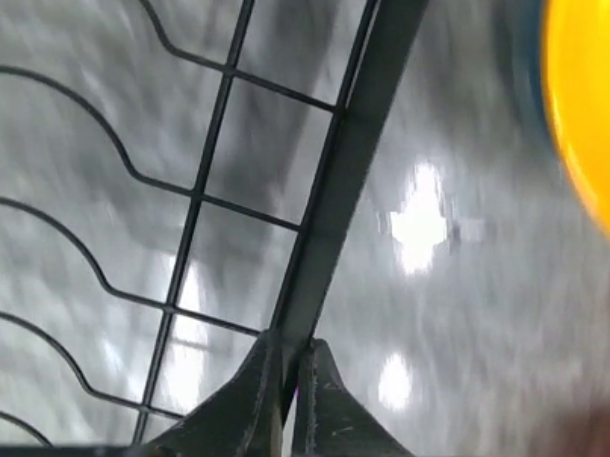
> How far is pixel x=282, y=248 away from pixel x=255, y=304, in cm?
2.2 cm
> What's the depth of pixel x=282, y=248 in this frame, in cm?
20.3 cm
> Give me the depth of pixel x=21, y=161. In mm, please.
189 mm
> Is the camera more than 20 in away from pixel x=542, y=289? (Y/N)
N
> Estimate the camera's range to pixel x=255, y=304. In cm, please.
20.7 cm
